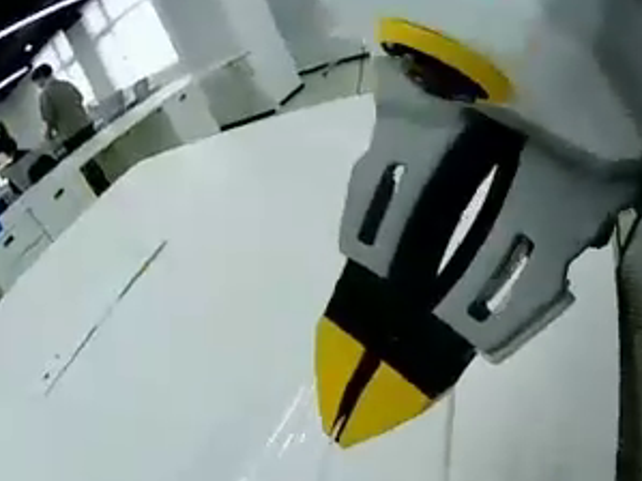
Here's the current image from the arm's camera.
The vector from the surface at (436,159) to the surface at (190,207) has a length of 67 centimeters.
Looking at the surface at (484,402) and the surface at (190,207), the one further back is the surface at (190,207).
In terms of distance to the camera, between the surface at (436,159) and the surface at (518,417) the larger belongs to the surface at (518,417).
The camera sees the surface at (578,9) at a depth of 5 centimeters.
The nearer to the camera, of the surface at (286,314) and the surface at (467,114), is the surface at (467,114).
